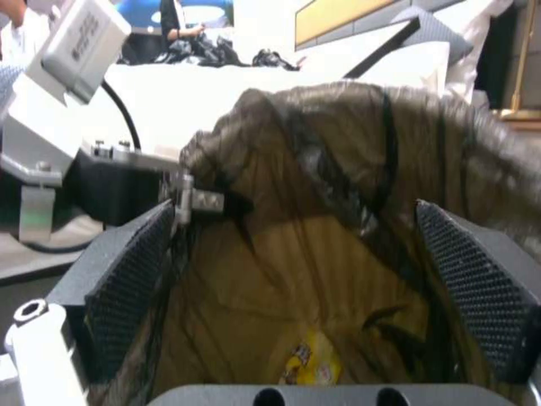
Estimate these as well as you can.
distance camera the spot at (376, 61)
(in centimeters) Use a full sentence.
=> Judging by eye, the spot at (376, 61) is 89 centimetres from the camera.
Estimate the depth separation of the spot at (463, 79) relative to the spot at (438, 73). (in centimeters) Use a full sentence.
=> Behind the spot at (438, 73), at a greater camera distance, sits the spot at (463, 79), by 19 centimetres.
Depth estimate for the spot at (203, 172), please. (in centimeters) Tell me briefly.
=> The depth at the spot at (203, 172) is 19 centimetres.
